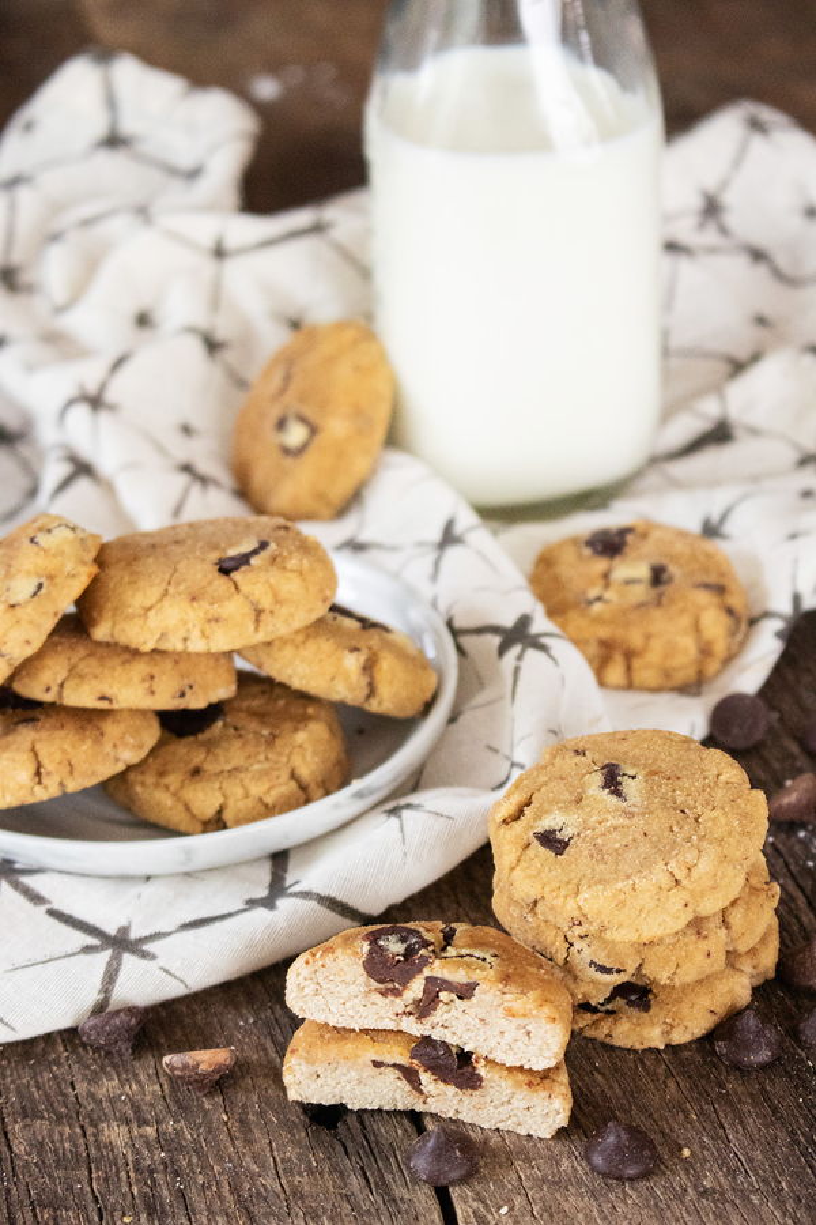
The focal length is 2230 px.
Question: between the chocolate chip cookie @ (629, 833) and the white milk which is further from camera
Reply in plain English.
Answer: Given the chocolate chip cookie @ (629, 833) and the white milk, the farther one from the lens is the white milk.

Question: The chocolate chip cookie @ (629, 833): how wide? Reply in plain English.
Answer: To grasp the chocolate chip cookie @ (629, 833), the gripper must open about 0.051 m.

Question: Determine the length of the white milk. Reply in plain English.
Answer: Measured end to end, the white milk is approximately 0.114 m.

Question: What's the distance from my viewpoint to the loose chocolate chip @ (620, 1152)? Reply in plain English.
Answer: From the look of it, the loose chocolate chip @ (620, 1152) is 0.399 m from the camera.

Question: Grasp planning: width of the loose chocolate chip @ (620, 1152)? Reply in plain English.
Answer: Width-wise, the loose chocolate chip @ (620, 1152) comes in at 0.014 m.

Question: How wide does the white milk measure? Reply in plain English.
Answer: In reality, the white milk is 0.071 m wide.

